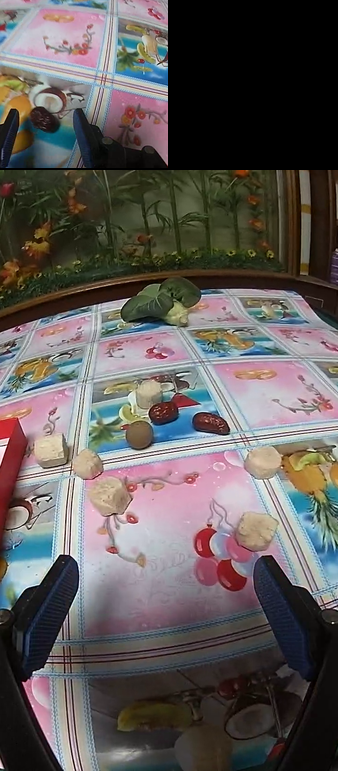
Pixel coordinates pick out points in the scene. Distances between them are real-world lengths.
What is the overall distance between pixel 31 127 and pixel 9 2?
30.7 centimetres

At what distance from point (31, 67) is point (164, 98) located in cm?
16.1

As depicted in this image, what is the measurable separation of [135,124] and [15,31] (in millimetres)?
214

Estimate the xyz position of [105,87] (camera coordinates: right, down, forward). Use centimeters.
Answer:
(2.3, 0.4, 15.6)

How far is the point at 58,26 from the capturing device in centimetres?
21.5

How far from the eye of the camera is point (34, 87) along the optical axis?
151 millimetres

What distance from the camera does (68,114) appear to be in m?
0.137

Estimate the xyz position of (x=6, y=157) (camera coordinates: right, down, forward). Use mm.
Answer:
(-40, 42, 67)

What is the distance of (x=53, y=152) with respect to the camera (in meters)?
0.114

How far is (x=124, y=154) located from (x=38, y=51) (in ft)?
0.523

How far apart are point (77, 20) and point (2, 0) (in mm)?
225

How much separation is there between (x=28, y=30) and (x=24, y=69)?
8.1 centimetres

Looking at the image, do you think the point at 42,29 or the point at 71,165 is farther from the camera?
the point at 42,29

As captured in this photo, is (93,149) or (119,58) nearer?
(93,149)

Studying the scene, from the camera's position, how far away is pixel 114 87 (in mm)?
157

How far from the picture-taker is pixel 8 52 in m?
0.180

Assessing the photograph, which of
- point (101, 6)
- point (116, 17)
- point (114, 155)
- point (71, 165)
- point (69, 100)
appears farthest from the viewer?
point (101, 6)

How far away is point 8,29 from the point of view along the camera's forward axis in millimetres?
212

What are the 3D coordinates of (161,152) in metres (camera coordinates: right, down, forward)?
(0.079, 0.064, 0.118)

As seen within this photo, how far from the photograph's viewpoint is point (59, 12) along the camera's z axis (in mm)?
242

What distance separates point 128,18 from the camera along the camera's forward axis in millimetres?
239

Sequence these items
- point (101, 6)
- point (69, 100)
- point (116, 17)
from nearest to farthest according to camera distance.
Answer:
point (69, 100) < point (116, 17) < point (101, 6)

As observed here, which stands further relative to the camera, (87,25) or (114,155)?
(87,25)
